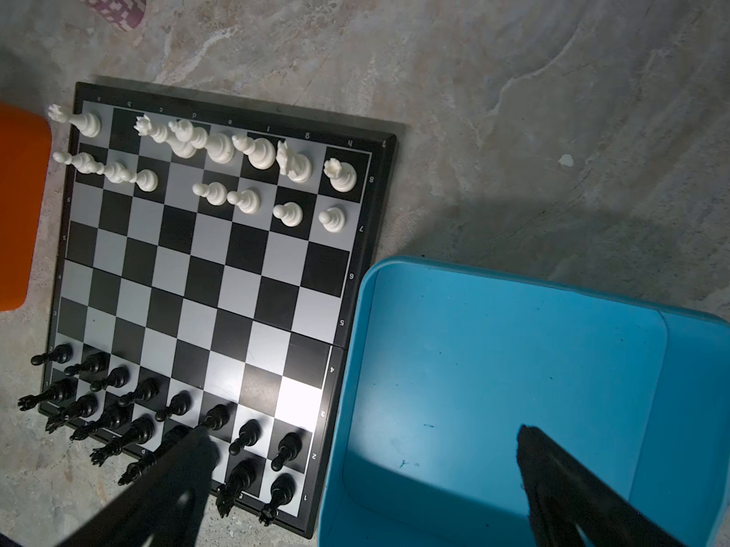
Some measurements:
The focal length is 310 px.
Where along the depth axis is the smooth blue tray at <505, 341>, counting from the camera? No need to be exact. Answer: about 21 cm
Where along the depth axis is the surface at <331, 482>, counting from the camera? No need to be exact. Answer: about 19 cm
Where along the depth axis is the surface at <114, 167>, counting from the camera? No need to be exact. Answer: about 24 cm
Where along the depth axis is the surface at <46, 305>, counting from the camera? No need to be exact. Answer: about 30 cm
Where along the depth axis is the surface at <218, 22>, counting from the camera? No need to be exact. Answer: about 24 cm
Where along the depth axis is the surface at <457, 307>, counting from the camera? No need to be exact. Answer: about 21 cm
